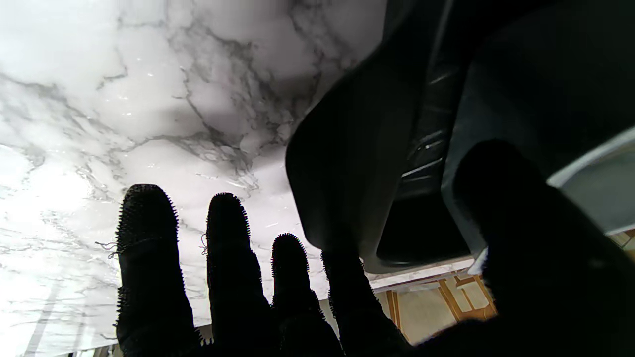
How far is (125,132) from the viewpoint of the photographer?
0.129 m

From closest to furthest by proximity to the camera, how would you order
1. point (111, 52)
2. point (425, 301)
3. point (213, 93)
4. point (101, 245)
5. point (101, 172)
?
point (111, 52) → point (213, 93) → point (101, 172) → point (101, 245) → point (425, 301)

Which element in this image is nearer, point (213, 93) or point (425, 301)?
point (213, 93)

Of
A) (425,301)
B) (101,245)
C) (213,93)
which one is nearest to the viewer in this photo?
(213,93)

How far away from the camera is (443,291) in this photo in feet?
2.302

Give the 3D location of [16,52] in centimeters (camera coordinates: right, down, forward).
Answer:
(-10.4, -4.5, 9.3)

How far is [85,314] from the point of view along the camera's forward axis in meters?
0.342

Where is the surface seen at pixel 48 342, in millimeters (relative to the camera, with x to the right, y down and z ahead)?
(-421, 258, 424)

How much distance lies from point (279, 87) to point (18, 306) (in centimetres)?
37.9

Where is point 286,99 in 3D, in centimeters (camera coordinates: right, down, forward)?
(-1.2, -3.9, 13.0)

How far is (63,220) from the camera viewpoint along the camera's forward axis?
0.176m

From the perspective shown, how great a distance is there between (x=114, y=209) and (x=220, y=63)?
13.2 cm

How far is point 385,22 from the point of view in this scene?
0.108 m

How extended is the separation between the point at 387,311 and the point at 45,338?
66.2 centimetres

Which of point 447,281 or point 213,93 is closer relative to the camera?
point 213,93

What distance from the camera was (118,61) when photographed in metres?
0.102

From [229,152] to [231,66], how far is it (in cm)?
5.3

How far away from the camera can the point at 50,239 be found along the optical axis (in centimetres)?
19.1

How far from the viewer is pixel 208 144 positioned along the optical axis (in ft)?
0.474

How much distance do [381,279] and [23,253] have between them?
45.0 centimetres

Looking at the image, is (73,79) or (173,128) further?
(173,128)

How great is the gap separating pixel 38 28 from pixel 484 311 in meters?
0.868

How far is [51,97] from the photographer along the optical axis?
0.108 meters
